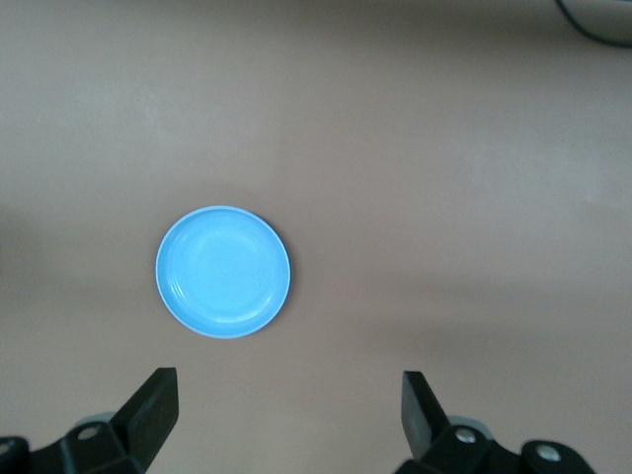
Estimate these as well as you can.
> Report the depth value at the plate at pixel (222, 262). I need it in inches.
23 in from the camera.
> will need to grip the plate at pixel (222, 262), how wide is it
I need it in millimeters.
Something like 198 mm.
